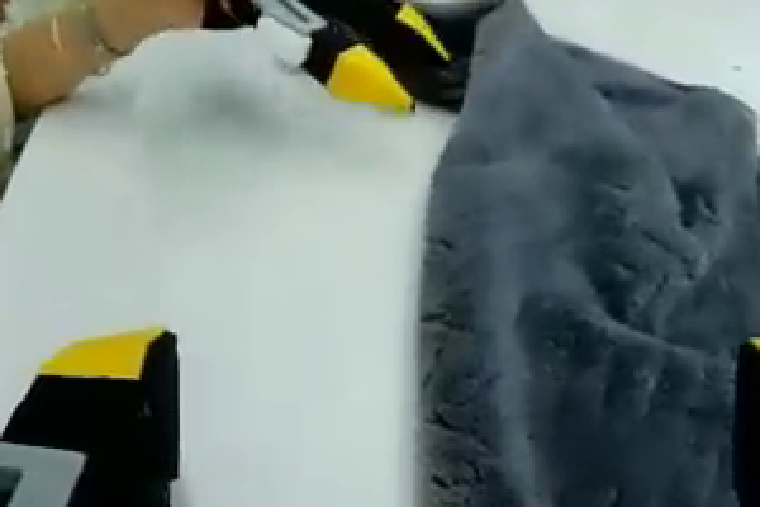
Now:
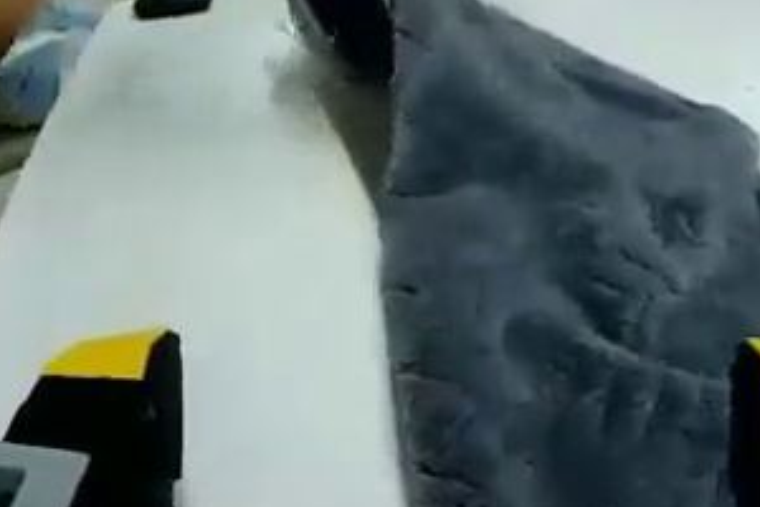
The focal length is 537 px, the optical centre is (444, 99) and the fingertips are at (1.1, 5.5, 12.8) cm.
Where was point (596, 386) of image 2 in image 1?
[596, 362]
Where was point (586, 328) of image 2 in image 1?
[596, 306]
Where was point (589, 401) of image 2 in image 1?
[590, 378]
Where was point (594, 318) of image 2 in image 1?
[605, 297]
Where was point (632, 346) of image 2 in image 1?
[636, 324]
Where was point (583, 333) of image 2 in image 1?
[591, 310]
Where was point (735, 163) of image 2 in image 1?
[737, 144]
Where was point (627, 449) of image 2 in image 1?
[630, 427]
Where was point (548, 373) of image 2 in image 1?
[548, 350]
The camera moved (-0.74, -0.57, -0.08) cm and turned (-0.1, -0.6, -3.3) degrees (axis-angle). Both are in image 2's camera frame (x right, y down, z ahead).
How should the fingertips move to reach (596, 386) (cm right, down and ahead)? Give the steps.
In image 1: (596, 362)
Lens distortion: too large to triangulate
Estimated depth ≈ 16.6 cm
Right of the camera ≈ 5.4 cm
Down from the camera ≈ 10.2 cm
Offset = (right, down, depth) - fingertips = (5.4, 10.2, 16.6) - (1.1, 5.5, 12.8) = (4.3, 4.7, 3.8) cm
Is that point where the fingertips would close? no
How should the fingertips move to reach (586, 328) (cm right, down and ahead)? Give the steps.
In image 1: (596, 306)
Lens distortion: too large to triangulate
Estimated depth ≈ 18.9 cm
Right of the camera ≈ 5.5 cm
Down from the camera ≈ 8.9 cm
Offset = (right, down, depth) - fingertips = (5.5, 8.9, 18.9) - (1.1, 5.5, 12.8) = (4.4, 3.4, 6.1) cm
Is that point where the fingertips would close? no
